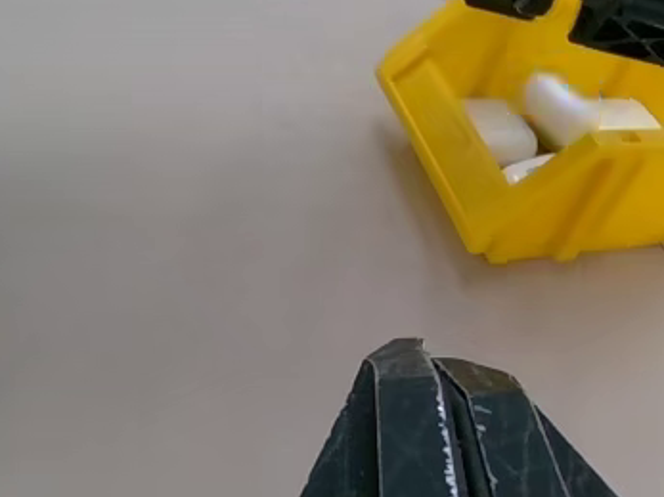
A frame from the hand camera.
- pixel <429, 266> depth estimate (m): 0.320
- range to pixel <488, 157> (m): 0.313
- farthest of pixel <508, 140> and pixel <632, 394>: pixel <508, 140>
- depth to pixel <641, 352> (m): 0.307
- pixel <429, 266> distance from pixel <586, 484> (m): 0.255
